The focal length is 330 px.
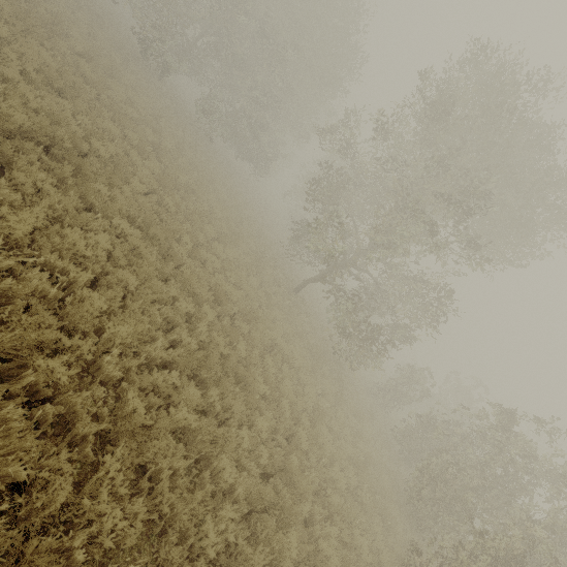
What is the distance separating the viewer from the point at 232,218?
1942cm

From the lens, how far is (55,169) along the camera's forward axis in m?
7.15

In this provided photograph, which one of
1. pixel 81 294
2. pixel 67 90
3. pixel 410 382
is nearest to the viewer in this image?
pixel 81 294

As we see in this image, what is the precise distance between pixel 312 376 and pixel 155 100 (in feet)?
63.6

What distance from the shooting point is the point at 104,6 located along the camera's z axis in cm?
2600

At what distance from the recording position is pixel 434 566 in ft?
41.4

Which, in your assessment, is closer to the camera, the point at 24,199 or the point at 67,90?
the point at 24,199

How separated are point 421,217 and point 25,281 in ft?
43.0

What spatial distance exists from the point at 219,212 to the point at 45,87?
8417 mm

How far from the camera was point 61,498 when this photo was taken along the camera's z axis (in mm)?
3456

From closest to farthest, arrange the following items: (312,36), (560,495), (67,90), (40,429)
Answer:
(40,429), (67,90), (560,495), (312,36)

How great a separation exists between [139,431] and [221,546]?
2.26m

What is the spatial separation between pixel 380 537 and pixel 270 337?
667cm

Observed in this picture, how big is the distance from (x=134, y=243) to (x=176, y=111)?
20707 millimetres

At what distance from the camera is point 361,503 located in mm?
10732

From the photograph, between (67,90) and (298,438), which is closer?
(298,438)

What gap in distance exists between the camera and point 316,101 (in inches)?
1196

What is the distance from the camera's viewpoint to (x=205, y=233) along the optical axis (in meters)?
13.9

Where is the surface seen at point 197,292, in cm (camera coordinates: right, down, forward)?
(-242, 25, 931)

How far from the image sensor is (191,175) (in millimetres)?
17561

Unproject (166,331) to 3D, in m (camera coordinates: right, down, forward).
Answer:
(-2.72, 1.09, 7.72)

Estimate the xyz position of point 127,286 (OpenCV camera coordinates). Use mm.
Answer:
(-3288, 54, 6919)
